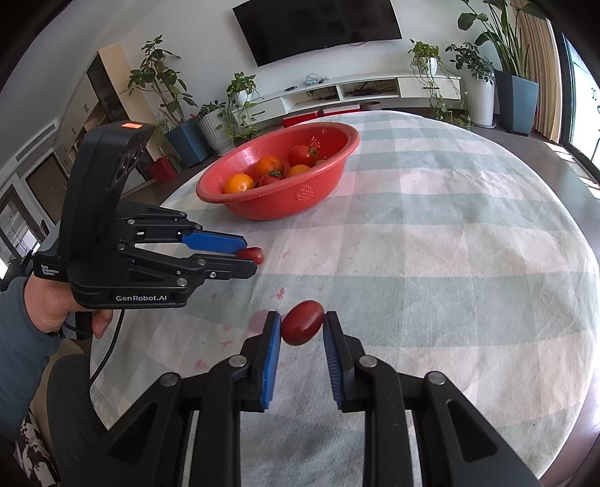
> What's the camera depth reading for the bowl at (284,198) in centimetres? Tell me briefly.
Estimated at 20.2 centimetres.
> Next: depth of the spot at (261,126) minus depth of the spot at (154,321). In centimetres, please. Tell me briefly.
The spot at (261,126) is 182.3 centimetres farther back.
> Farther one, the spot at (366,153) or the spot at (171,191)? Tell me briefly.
The spot at (171,191), by depth.
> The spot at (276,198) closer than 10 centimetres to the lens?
nope
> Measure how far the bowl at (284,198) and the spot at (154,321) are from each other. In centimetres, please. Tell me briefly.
Straight line: 18.4 centimetres.
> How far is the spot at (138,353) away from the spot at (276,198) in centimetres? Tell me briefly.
Around 20.9 centimetres.
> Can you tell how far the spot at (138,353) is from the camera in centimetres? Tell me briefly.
Close to 17.8 centimetres.
